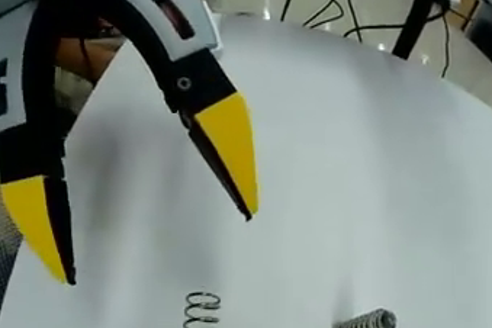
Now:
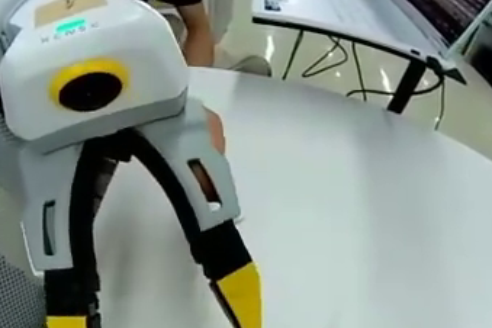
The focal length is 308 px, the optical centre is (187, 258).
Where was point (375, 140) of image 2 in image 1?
[380, 76]
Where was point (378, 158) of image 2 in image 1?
[384, 95]
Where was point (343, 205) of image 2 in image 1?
[349, 137]
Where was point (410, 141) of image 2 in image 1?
[417, 83]
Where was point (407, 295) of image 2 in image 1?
[430, 241]
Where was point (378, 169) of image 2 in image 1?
[385, 105]
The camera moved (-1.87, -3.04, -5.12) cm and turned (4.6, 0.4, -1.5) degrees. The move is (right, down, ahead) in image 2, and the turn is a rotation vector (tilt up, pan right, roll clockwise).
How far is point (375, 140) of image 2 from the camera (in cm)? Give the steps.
Match in image 1: (380, 76)
Lens distortion: too large to triangulate
Depth ≈ 34.4 cm
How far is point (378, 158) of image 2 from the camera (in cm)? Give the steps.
Match in image 1: (384, 95)
Lens distortion: too large to triangulate
Depth ≈ 33.0 cm
